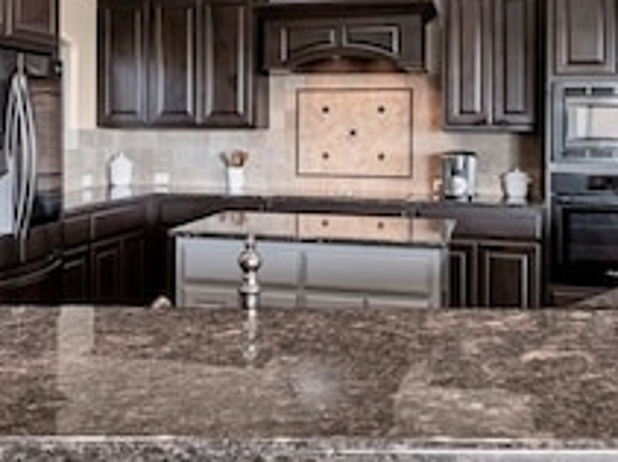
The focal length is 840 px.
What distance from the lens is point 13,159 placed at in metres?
3.55

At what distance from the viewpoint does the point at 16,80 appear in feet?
11.7

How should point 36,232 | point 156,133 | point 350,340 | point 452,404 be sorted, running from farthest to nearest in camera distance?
point 156,133 > point 36,232 > point 350,340 > point 452,404

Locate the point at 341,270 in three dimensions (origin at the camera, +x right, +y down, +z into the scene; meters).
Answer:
(0.13, 0.15, 3.57)

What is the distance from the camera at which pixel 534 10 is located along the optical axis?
4.99 m

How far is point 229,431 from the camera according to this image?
0.77 m

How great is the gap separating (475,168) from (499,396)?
480cm

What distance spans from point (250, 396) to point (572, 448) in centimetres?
30

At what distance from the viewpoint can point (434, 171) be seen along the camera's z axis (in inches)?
223

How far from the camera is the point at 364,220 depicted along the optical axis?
13.7ft

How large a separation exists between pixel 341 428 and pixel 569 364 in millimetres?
316

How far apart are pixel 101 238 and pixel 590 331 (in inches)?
152

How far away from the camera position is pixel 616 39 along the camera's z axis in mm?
4634

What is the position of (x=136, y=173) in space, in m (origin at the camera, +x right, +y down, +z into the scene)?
(-1.26, -0.43, 6.06)

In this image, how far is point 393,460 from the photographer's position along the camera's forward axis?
75 centimetres

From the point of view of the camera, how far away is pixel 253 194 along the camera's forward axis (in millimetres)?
5572

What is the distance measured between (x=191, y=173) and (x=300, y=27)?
138 centimetres

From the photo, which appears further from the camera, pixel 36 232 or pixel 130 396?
pixel 36 232

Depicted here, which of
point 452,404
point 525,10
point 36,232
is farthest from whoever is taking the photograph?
point 525,10

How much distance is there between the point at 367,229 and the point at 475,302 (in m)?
1.43

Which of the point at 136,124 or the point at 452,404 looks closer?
the point at 452,404

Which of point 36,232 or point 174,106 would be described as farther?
point 174,106

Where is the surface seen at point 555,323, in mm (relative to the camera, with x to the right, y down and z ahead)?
(325, 118, 1148)
